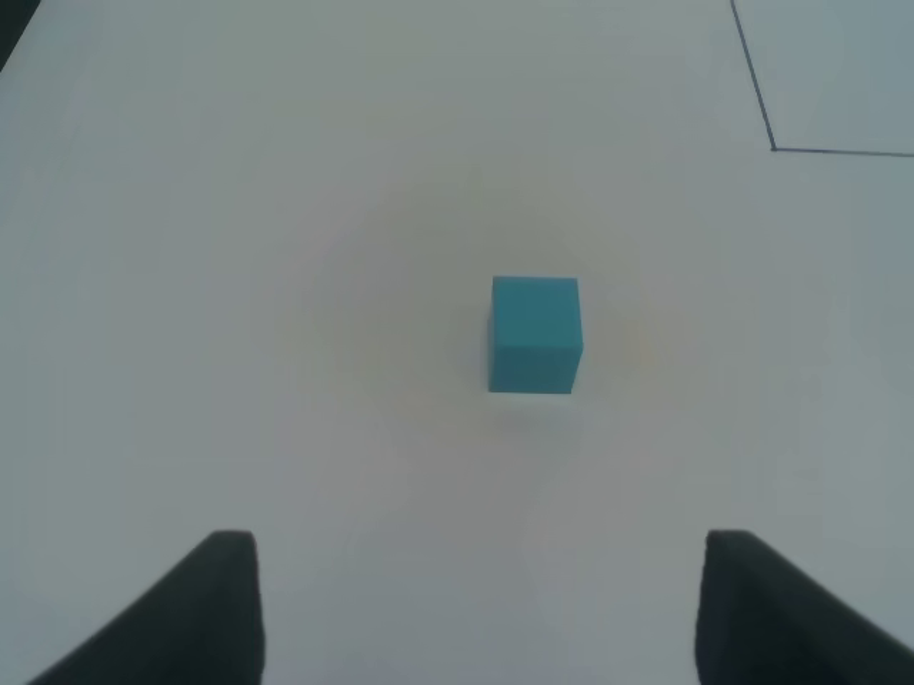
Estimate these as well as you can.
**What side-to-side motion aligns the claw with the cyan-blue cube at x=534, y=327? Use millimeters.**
29 millimeters right

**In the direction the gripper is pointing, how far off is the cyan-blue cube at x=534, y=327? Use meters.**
0.25 meters

